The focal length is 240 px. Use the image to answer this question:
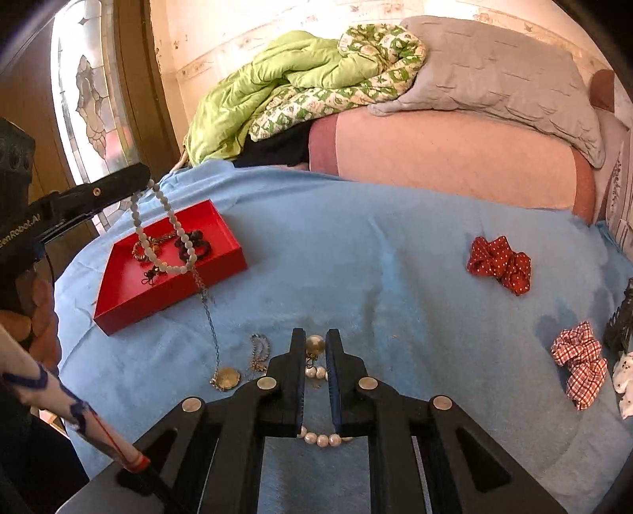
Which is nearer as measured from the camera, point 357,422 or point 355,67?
point 357,422

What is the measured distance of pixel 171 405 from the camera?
17.2 cm

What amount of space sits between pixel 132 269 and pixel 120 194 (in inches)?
12.78

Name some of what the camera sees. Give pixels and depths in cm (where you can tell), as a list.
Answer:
- pearl bracelet (321,439)
- red tray (131,293)
- small chain (259,352)
- checked scrunchie (580,366)
- red scrunchie (501,264): 21.4 cm
- necklace (168,237)

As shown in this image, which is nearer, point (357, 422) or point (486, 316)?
point (357, 422)

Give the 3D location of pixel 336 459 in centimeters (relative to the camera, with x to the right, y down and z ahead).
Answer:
(1.8, 13.1, 13.2)

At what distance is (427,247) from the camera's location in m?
0.30

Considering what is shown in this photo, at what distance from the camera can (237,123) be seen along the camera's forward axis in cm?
61.4

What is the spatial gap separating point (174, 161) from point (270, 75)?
811 mm

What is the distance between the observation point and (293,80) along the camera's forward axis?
52.2 centimetres

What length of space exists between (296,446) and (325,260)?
221 mm

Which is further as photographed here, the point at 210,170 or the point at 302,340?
the point at 210,170

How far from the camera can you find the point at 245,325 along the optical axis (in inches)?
9.58

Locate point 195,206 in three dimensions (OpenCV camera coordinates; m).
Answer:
(-0.241, -0.136, 0.451)

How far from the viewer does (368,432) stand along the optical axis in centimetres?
6.4

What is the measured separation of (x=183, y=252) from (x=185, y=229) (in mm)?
107

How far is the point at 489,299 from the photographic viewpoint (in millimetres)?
217

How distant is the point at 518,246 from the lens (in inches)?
10.89
